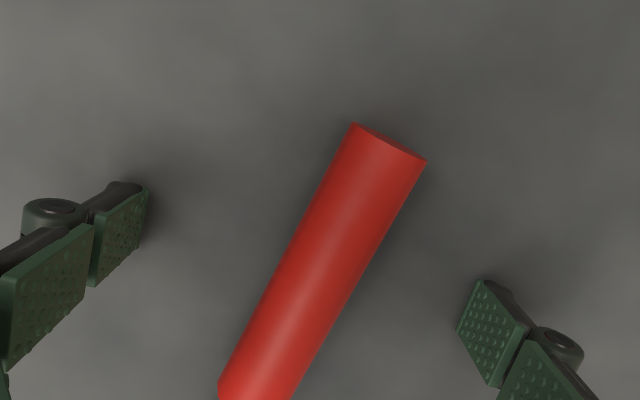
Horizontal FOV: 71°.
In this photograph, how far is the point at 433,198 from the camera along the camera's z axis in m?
0.167

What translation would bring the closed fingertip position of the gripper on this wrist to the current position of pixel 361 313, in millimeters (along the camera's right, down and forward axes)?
(20, 20, 12)

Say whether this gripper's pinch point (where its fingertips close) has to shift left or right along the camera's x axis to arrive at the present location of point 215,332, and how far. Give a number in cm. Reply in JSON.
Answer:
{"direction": "left", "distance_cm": 3.8}

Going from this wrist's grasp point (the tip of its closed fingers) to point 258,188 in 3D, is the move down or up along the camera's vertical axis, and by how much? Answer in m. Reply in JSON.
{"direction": "up", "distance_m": 0.030}

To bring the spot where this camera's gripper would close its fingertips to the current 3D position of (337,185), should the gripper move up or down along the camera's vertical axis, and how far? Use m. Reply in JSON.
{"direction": "up", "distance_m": 0.030}

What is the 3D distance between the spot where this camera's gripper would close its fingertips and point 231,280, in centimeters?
3.2

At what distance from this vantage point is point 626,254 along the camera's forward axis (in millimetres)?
175

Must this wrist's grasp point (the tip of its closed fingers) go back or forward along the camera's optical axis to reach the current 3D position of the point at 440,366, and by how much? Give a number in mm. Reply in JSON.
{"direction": "forward", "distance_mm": 20}

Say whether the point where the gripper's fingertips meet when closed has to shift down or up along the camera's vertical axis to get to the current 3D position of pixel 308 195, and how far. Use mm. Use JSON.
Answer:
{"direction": "up", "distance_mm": 27}

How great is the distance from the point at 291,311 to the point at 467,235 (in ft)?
0.238

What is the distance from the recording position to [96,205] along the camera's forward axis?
136mm

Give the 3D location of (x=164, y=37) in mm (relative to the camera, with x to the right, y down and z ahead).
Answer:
(-51, -54, 150)

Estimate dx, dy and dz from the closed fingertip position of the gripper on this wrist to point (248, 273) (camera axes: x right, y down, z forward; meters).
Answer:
(-0.024, 0.003, 0.006)

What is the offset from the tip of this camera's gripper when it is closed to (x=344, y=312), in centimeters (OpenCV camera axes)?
(1.3, 1.9, 1.2)

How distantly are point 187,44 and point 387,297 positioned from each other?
118 mm

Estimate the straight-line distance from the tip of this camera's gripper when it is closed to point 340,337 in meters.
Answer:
0.036

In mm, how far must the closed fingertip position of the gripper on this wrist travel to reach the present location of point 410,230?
40

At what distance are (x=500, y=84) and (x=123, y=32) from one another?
5.03 inches

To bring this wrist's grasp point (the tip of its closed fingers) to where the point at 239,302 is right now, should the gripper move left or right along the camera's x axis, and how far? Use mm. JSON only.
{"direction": "left", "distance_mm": 28}

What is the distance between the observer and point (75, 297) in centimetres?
12.5
